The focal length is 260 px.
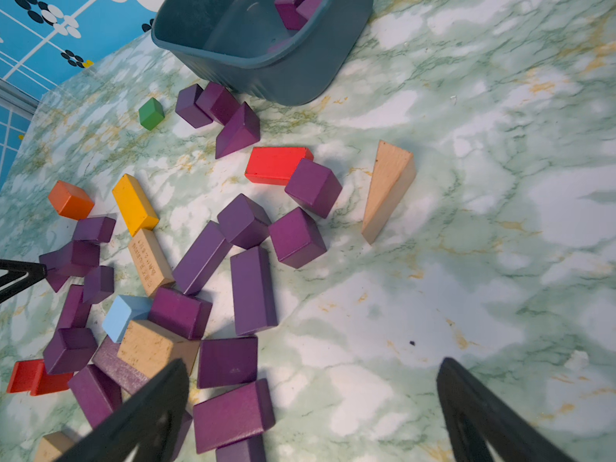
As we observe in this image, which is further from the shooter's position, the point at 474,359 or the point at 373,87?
the point at 373,87

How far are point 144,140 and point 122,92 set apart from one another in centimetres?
14.4

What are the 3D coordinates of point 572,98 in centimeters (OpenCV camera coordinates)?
(17.2, -8.1, 16.8)

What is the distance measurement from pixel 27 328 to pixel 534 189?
1.769 ft

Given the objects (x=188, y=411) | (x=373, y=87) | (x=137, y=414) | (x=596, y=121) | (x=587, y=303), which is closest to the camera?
(x=137, y=414)

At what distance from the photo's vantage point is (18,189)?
46.4 centimetres

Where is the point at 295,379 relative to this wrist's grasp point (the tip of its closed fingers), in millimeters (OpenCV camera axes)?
(-8, 48, 86)

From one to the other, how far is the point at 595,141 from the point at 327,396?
222mm

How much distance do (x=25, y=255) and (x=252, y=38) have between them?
1.451 ft

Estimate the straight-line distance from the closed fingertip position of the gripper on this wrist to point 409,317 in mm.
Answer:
96

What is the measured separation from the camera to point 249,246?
224 millimetres

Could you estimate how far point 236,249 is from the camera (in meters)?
0.237

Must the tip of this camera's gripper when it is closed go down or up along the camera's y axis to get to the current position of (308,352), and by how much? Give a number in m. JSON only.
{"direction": "down", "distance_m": 0.031}

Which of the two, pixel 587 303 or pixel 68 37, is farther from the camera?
pixel 68 37

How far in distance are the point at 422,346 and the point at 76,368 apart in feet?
1.075

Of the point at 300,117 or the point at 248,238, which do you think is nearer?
the point at 248,238

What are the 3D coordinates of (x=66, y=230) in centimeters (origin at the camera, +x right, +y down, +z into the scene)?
(-34.0, -0.1, 35.9)

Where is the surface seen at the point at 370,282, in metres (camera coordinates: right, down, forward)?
(0.044, 0.033, 0.182)

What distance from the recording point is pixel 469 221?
0.170 metres

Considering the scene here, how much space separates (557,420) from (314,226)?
16.4 cm

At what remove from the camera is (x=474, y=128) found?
186mm

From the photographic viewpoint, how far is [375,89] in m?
0.228

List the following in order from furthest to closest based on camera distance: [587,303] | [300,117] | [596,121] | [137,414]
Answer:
[300,117], [596,121], [587,303], [137,414]

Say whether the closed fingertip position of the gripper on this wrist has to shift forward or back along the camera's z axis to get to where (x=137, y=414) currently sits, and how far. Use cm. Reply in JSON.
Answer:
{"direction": "back", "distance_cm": 2.9}

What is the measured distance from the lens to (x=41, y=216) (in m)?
0.398

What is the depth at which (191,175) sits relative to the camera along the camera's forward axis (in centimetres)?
29.1

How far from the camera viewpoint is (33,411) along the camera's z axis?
27.7 centimetres
